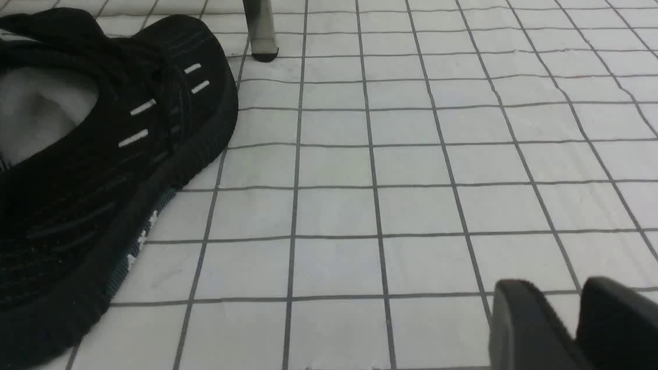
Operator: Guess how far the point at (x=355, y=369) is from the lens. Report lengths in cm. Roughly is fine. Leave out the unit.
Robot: 25
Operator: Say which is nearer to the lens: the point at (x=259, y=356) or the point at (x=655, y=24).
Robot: point at (x=259, y=356)
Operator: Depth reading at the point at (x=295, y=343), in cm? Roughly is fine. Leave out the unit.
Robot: 26
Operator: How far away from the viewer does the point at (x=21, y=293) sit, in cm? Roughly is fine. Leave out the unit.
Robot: 25
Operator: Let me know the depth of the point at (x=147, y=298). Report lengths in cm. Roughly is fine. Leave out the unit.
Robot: 29
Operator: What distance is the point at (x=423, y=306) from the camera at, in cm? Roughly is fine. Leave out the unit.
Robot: 27
